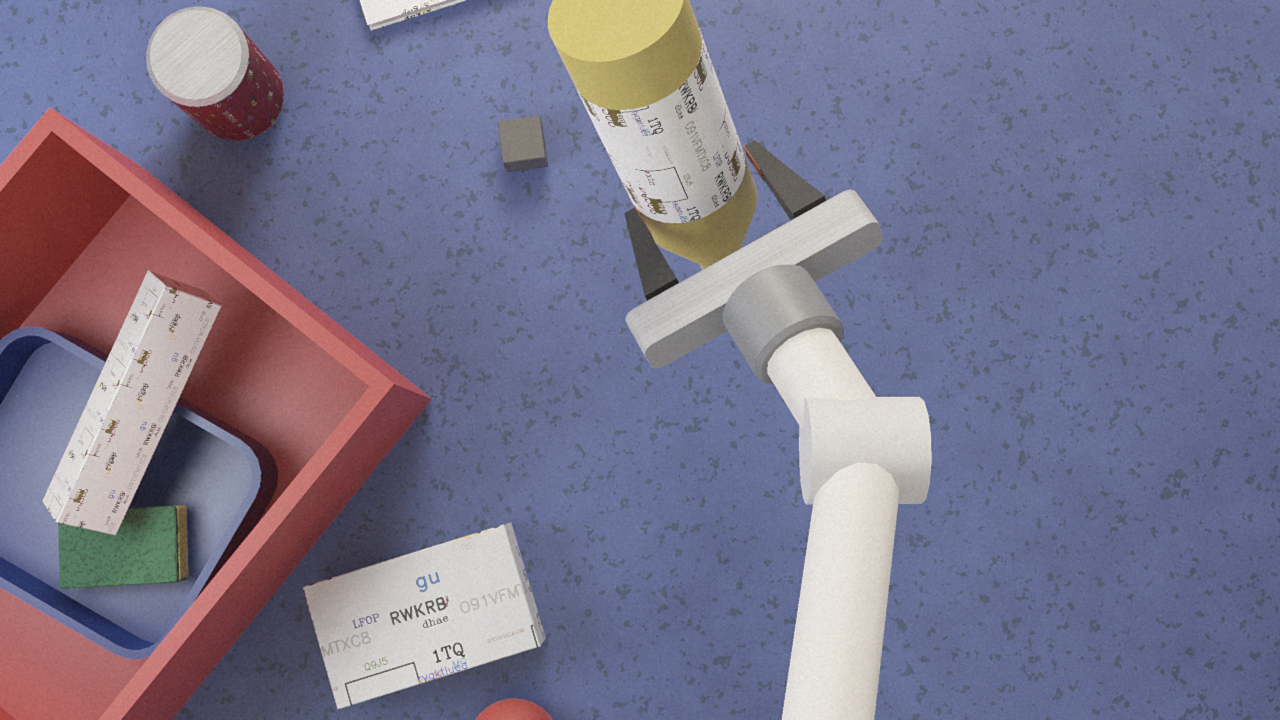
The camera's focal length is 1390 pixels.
### What distance is the point at column 69, row 395 from the camera at? A rough figure will do. Answer in a sentence.
Seen from the camera, the point at column 69, row 395 lies at a depth of 109 cm.

### Estimate the camera's range to the can at column 215, row 73. A rough figure will do. Answer in a sentence.
Along the camera's viewing axis, the can at column 215, row 73 is 100 cm out.

### Estimate depth: the box at column 131, row 404. A rough figure will do. Answer in a sentence.
The camera depth at the box at column 131, row 404 is 99 cm.

### the point at column 74, row 251 or the point at column 319, row 456 nearer to camera
Answer in a sentence.
The point at column 74, row 251 and the point at column 319, row 456 differ in depth, and the closer of them is the point at column 319, row 456.

### Report the depth value at the sponge at column 127, row 552. A rough figure will do. Answer in a sentence.
The camera depth at the sponge at column 127, row 552 is 105 cm.

